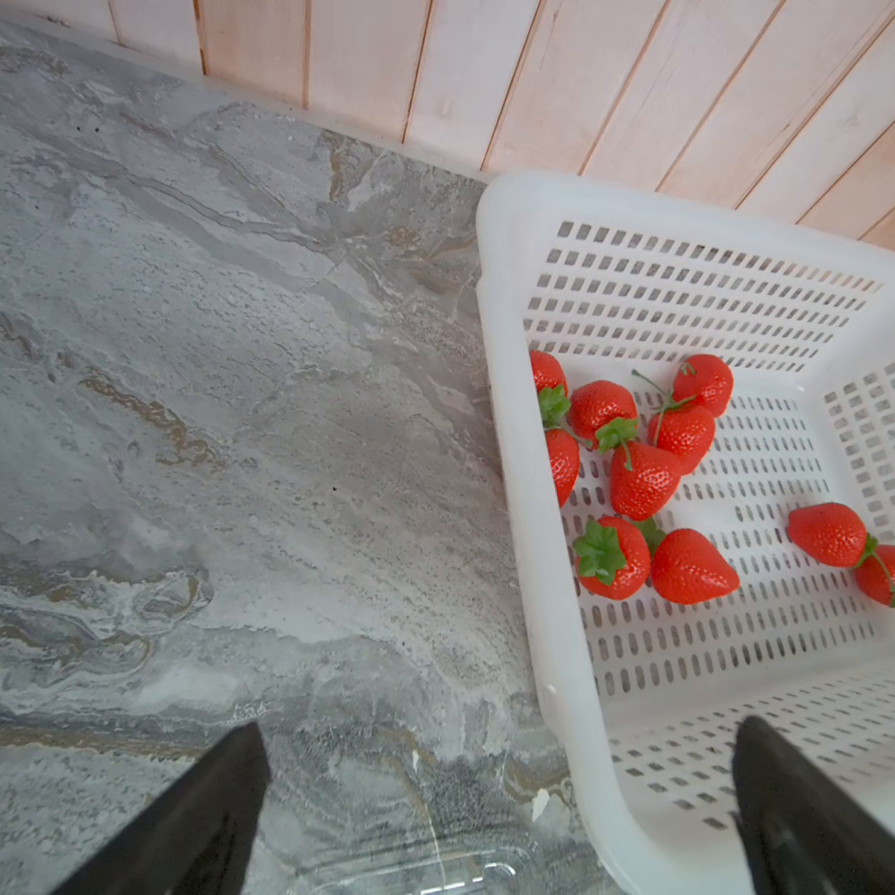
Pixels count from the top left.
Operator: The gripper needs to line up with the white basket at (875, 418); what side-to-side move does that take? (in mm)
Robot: right: 264 millimeters
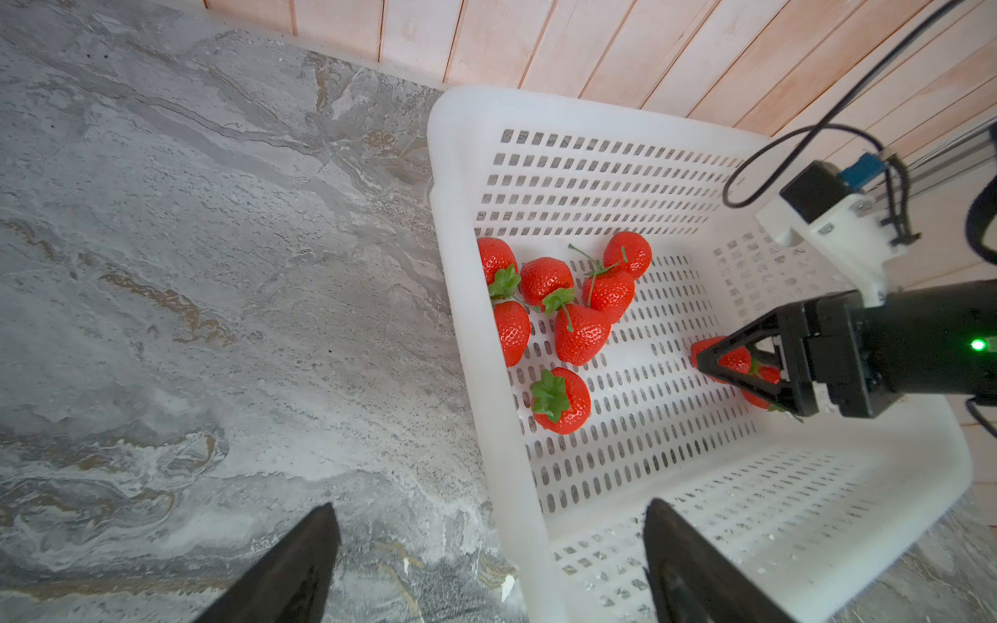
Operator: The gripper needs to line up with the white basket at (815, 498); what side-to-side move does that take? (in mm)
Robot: right: 202 millimeters
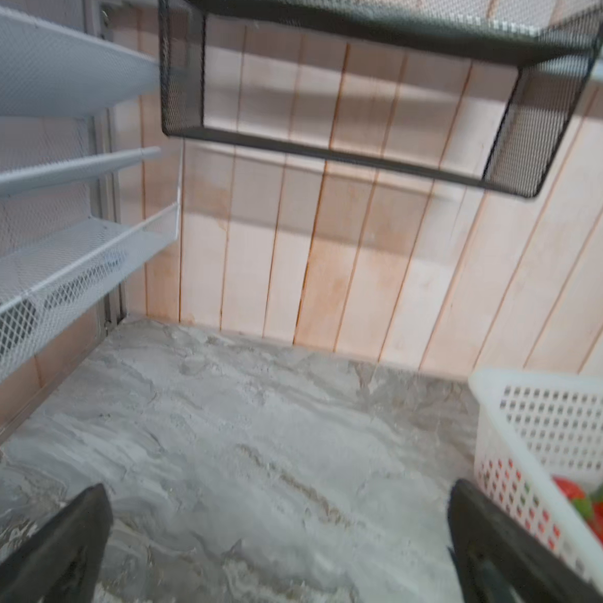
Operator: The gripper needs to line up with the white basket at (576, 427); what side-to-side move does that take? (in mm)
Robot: right: 302 millimeters
